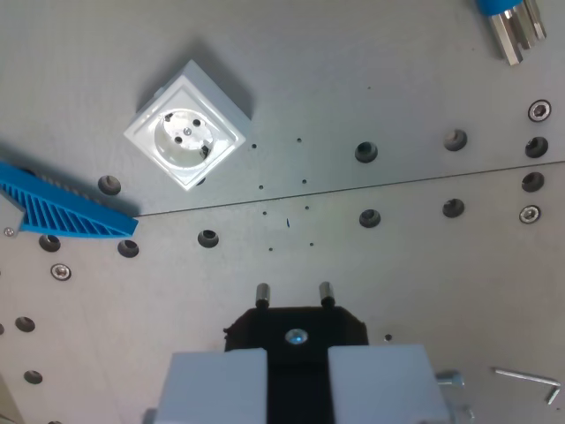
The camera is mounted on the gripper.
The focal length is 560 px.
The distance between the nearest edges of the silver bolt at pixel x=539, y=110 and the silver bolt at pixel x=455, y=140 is 1.8 inches.
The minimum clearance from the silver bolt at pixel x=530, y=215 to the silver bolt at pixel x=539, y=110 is 2.8 inches.
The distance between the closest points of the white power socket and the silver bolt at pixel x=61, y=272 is 5.9 inches.
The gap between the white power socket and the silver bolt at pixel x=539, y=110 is 8.2 inches.
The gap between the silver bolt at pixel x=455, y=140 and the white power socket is 5.9 inches.
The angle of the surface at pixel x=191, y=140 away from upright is 86°.
